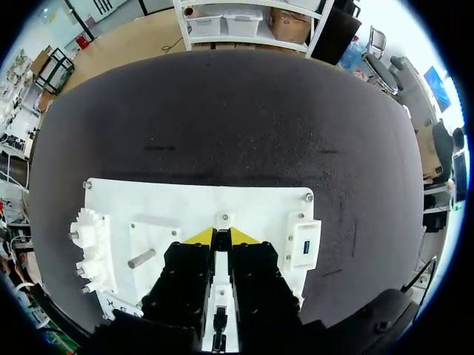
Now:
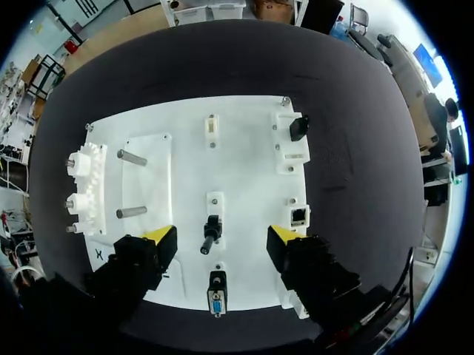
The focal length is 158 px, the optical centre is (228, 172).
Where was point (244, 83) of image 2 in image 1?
[265, 165]
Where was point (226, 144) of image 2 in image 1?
hidden
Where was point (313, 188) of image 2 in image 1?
[313, 276]
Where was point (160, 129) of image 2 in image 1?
[167, 218]
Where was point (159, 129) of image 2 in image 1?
[166, 217]
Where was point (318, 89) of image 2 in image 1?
[341, 168]
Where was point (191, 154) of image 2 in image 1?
hidden
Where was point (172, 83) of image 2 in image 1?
[179, 152]
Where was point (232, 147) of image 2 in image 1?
hidden
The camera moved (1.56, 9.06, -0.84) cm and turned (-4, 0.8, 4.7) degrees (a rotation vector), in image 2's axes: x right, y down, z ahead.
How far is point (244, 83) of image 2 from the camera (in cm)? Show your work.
In image 1: (265, 165)
Lens distortion: too large to triangulate
Depth by eye ≈ 17.6 cm
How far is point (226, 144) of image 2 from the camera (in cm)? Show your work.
In image 1: hidden, so can't triangulate
Depth by eye ≈ 15.7 cm
